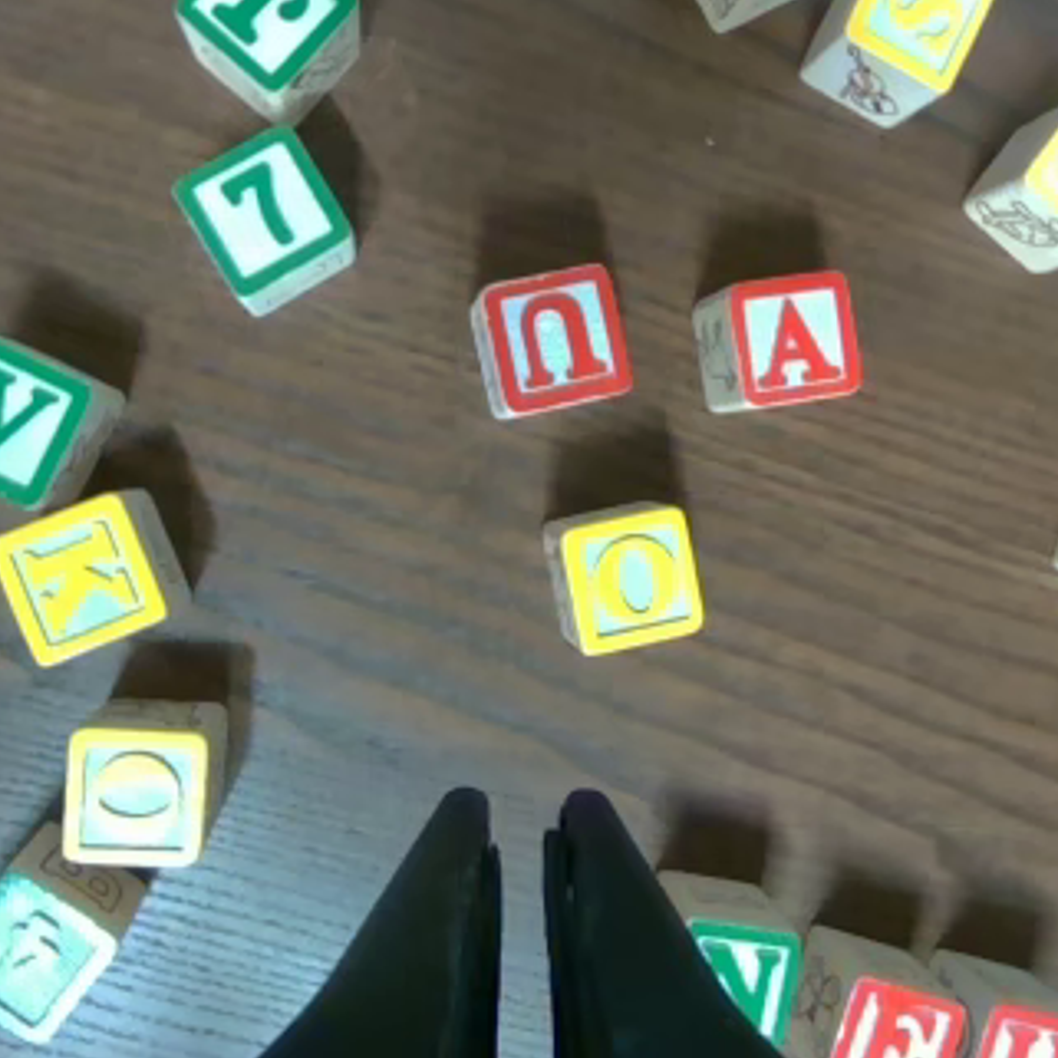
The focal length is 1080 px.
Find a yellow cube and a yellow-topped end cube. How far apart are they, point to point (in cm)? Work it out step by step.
Yellow cube: at (621, 555), depth ~ 24.6 cm
Yellow-topped end cube: at (153, 746), depth ~ 23.4 cm
Offset across the image ~ 11.1 cm
Depth offset = 24.6 - 23.4 = 1.2 cm
Total distance = sqrt(offset across the image**2 + depth offset**2) = sqrt(11.1**2 + 1.2**2) = 11.2 cm
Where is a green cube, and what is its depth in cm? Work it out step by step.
Pixel: (255, 196)
Edge pixels: (212, 254), (328, 186)
Apparent size = sqrt((328 - 212)**2 + (254 - 186)**2) = 134 px
Real size ~ 3.0 cm
Distance = focal length * real size / apparent size = 1080 * 3.0 / 134 = 24.2 cm
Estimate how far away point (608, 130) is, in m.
0.276
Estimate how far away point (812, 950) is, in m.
0.277
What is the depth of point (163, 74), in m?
0.262
